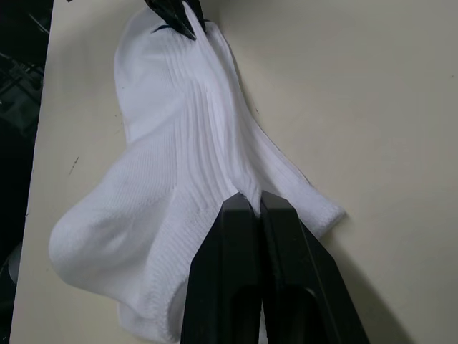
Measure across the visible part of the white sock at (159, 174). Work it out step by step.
True span ≈ 10.2 cm
Edge pixels: (50, 255), (247, 110)
Apparent span = √((247 - 50)² + (255 - 110)²) = 245 px
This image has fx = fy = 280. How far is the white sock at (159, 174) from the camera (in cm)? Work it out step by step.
Distance = focal length · true span / apparent span = 280 · 10.2 / 245 = 11.7 cm
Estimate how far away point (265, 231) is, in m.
0.073
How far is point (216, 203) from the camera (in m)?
0.108
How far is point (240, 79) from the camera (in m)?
0.157
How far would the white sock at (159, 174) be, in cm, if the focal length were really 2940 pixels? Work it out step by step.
Distance = focal length · true span / apparent span = 2940 · 10.2 / 245 = 122.4 cm
